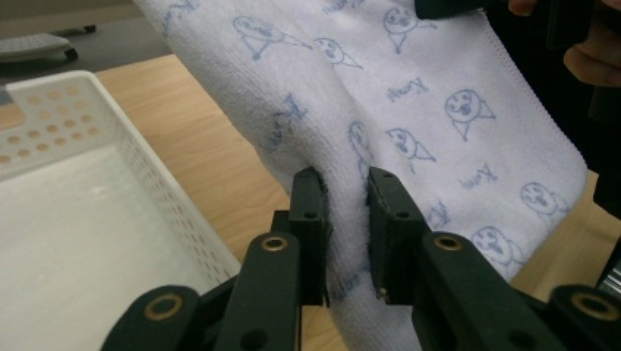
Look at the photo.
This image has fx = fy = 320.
<question>Please report the distance between the lens and the point at x=437, y=221.</question>
<answer>12.4 cm.</answer>
<question>In three-dimensional space, how far apart are the point at x=406, y=51 and the point at x=179, y=170?</question>
<answer>25.4 cm.</answer>
<question>For the log: distance between the point at x=530, y=163 and the point at x=155, y=66?</question>
<answer>49.3 cm.</answer>
<question>Tell me how far it is between the point at x=103, y=148 and the point at x=437, y=221.</question>
<answer>34.8 cm.</answer>
<question>Distance of the point at x=179, y=170 from the lens?</question>
<answer>32.9 cm.</answer>
<question>How much distance separates the camera from the point at x=327, y=164?</question>
<answer>9.5 cm.</answer>
